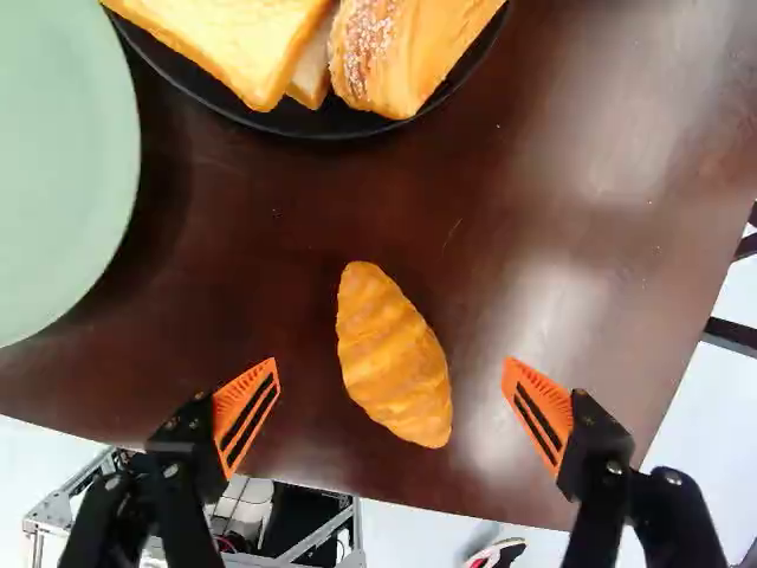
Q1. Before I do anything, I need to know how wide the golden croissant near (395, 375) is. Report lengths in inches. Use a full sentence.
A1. Edge to edge, the golden croissant near (395, 375) spans 2.5 inches.

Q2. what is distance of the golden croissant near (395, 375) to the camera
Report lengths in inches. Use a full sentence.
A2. Measured from the camera, the golden croissant near (395, 375) is 6.6 inches away.

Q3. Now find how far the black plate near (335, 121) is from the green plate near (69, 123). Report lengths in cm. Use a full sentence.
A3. Measured point to point, the green plate near (69, 123) and the black plate near (335, 121) are 15.0 centimeters apart.

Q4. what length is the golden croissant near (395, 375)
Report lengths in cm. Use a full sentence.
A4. Measured along its longest side, the golden croissant near (395, 375) is about 11.8 centimeters.

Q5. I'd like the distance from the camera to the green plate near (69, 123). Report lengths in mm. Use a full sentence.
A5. The depth of the green plate near (69, 123) is 153 millimeters.

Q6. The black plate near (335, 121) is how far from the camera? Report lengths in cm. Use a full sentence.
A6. From the lens, the black plate near (335, 121) is about 17.3 centimeters away.

